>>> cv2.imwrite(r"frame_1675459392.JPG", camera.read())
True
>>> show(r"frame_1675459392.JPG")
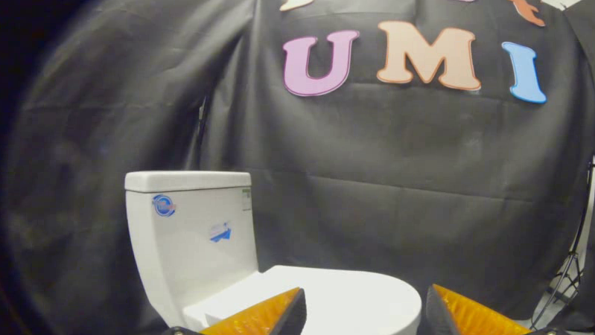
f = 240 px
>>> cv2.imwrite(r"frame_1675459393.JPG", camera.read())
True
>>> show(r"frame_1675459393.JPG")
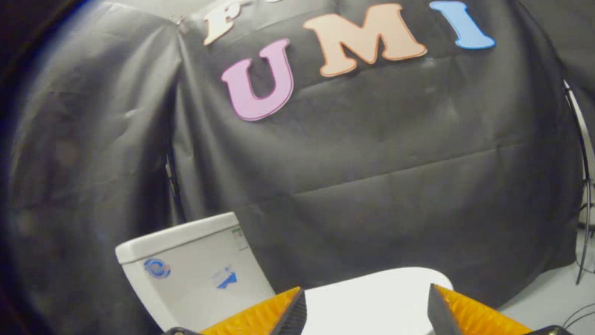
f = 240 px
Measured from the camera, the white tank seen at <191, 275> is 16.4 inches away.
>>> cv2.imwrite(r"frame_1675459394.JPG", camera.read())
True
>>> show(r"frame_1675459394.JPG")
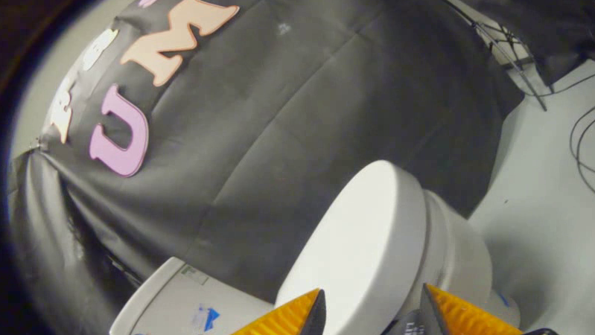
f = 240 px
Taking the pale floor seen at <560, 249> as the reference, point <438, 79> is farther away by 12.3 inches.
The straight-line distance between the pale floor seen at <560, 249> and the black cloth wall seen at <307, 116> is 29.6 inches.
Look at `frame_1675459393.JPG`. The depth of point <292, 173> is 31.5 inches.
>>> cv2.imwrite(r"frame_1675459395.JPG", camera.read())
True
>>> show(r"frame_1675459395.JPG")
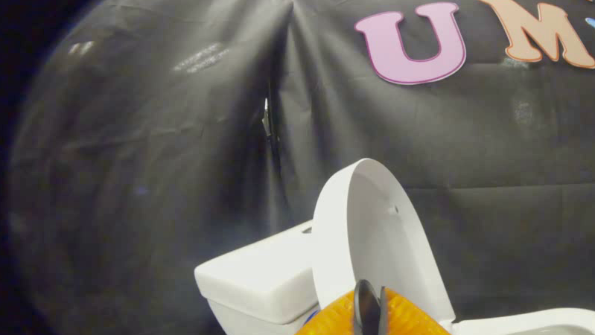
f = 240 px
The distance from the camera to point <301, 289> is 6.3 inches.
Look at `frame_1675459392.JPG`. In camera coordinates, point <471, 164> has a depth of 23.7 inches.
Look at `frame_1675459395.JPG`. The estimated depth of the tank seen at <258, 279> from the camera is 6.4 inches.
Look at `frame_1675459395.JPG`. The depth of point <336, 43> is 27.0 inches.
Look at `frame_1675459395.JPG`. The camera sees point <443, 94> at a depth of 20.6 inches.
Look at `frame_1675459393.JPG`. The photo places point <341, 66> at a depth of 28.4 inches.
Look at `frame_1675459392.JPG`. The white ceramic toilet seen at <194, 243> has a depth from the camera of 18.9 inches.
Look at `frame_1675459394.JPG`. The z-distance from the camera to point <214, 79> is 25.0 inches.
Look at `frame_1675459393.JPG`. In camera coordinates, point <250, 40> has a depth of 34.1 inches.
